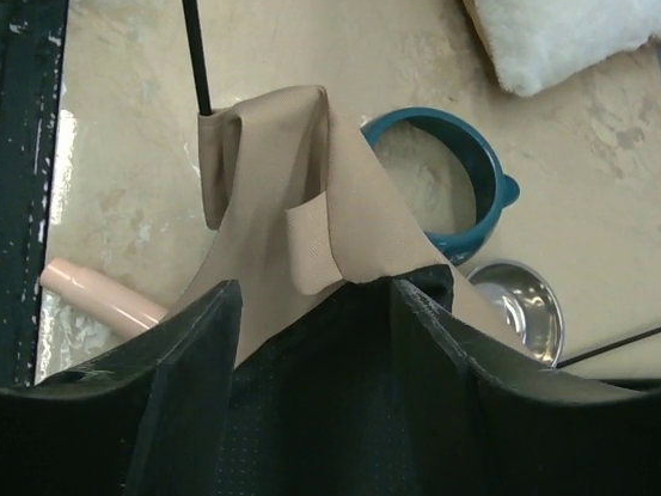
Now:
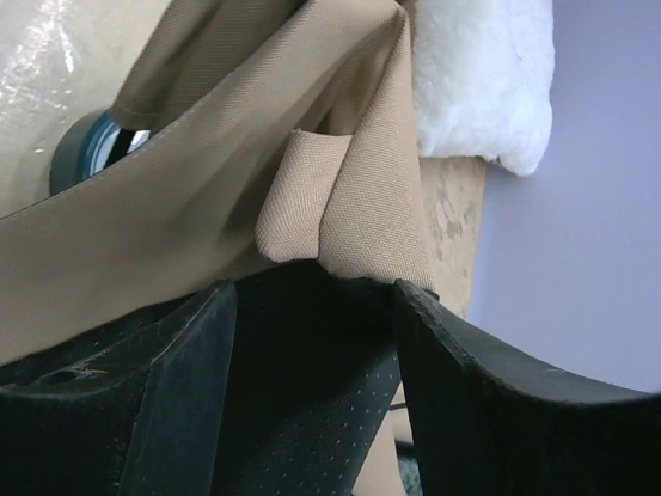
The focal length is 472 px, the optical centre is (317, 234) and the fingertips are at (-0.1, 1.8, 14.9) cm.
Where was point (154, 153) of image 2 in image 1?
[219, 250]
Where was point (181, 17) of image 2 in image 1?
[207, 157]
